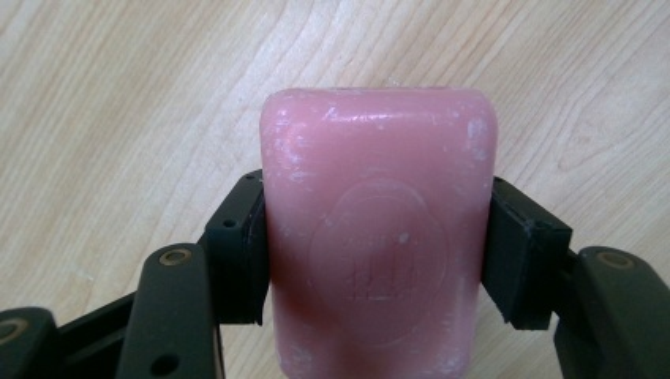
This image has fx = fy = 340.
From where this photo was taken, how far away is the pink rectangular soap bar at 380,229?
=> About 0.075 metres from the camera.
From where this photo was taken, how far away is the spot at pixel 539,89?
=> About 0.133 metres from the camera.
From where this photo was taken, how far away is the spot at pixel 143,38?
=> About 0.136 metres from the camera.
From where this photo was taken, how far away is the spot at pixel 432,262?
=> About 0.077 metres from the camera.
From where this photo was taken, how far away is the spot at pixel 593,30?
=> About 0.127 metres from the camera.
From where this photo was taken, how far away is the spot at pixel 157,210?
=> About 0.151 metres from the camera.
